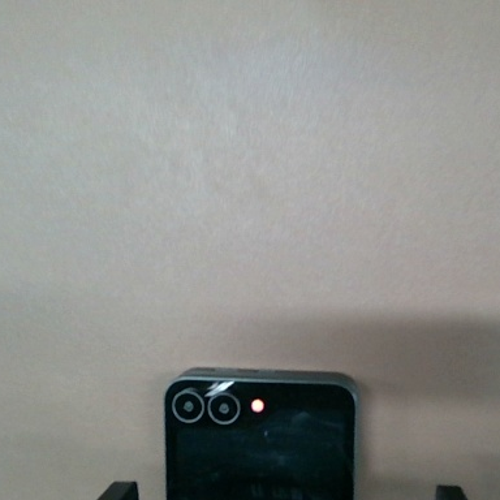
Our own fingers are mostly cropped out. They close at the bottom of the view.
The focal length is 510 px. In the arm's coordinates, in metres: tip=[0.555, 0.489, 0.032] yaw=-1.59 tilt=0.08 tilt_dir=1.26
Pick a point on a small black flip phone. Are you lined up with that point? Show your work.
Small black flip phone: at (261, 479)
Going straight down, the gripper lands at: (299, 470)
Gap right in the picture ≈ -0.015 m
Gap up in the picture ≈ -0.004 m
Picture right, in the arm's axes = (cos(yaw), sin(yaw)) = (cos(-1.59), sin(-1.59)) = (-0.019, -1.000)
Picture up, in the arm's axes = (-sin(yaw), cos(yaw)) = (1.000, -0.019)
Move = gap right × picture right + gap up × picture up = -0.015 × (-0.019, -1.000) + (-0.004) × (1.000, -0.019) = (-0.004, 0.015) m
New position = tip + move = (0.555, 0.489) + (-0.004, 0.015) = (0.551, 0.504) m
Length of the move = √((-0.004)² + 0.015²) = 0.016 m
Lined up (within 0.02 m)? 0.016 < 0.02, so yes
